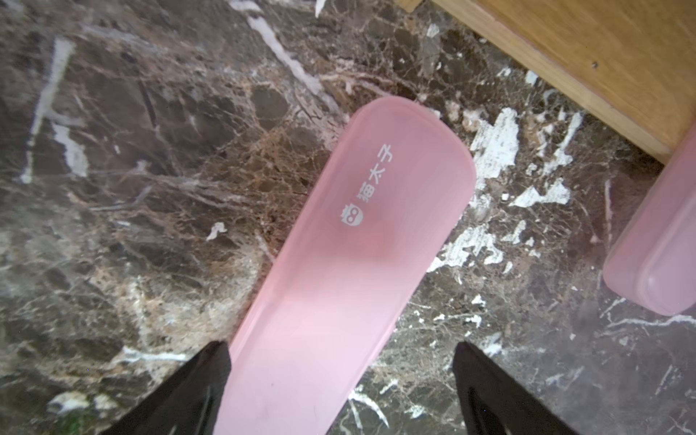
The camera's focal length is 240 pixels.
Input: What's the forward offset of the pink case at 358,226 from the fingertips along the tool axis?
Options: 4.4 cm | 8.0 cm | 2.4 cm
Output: 4.4 cm
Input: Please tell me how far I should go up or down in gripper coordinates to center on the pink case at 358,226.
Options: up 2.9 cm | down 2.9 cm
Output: up 2.9 cm
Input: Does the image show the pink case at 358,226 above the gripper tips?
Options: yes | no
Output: yes
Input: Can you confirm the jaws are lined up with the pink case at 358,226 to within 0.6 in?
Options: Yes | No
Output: No
